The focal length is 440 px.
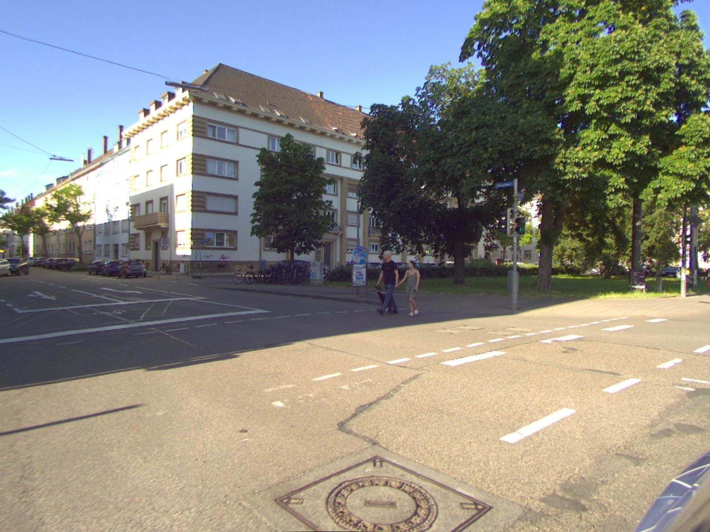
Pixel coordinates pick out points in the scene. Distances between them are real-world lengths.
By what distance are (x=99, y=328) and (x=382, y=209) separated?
1978 centimetres

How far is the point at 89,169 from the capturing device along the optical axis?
208 ft

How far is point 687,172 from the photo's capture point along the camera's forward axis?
652 inches

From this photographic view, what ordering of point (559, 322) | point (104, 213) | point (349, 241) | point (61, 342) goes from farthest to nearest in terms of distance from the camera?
1. point (104, 213)
2. point (349, 241)
3. point (559, 322)
4. point (61, 342)

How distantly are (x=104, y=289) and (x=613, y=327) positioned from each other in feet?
66.1

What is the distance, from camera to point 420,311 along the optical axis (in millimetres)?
12816

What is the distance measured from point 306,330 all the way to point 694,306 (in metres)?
14.4

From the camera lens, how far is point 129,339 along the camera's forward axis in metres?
8.40

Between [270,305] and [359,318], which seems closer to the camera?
[359,318]

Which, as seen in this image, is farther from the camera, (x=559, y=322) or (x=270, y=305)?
(x=270, y=305)

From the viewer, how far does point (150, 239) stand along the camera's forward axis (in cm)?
4348

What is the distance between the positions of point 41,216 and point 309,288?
6008 centimetres

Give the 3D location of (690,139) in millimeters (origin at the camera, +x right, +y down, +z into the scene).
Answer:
(12292, -4477, 16784)

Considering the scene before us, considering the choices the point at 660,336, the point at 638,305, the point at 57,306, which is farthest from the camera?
the point at 638,305

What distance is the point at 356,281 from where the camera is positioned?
61.2ft

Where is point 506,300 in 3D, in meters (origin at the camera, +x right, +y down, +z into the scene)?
(5.35, 1.19, 15.91)

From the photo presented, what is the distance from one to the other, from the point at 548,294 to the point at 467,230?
8.92 m

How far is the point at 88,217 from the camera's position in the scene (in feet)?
171

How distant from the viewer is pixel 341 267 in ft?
91.1

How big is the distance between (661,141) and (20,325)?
70.6 feet

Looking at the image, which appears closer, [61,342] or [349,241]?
[61,342]

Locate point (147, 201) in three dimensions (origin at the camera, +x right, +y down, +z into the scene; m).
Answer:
(-21.48, -6.43, 44.39)

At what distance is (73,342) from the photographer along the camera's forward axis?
8.10 metres
